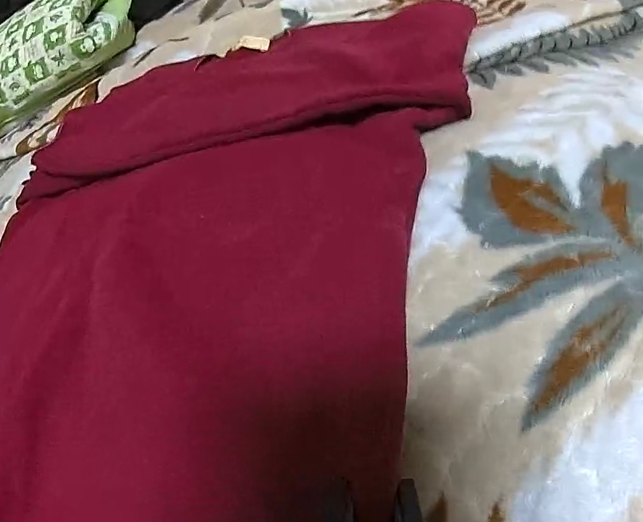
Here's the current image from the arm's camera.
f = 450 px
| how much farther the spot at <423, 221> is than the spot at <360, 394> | 0.056 metres. |
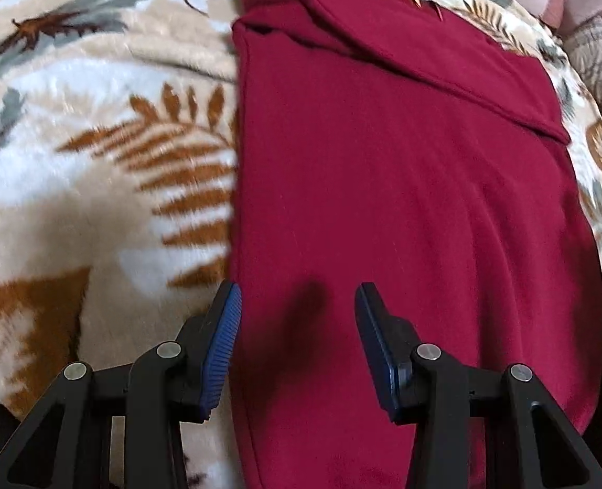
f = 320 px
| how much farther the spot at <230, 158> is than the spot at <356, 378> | 0.024 metres. |
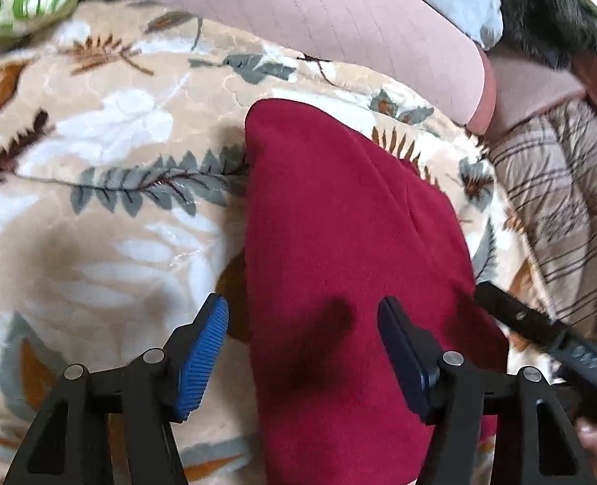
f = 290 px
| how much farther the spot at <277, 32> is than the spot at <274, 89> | 0.061 metres. |
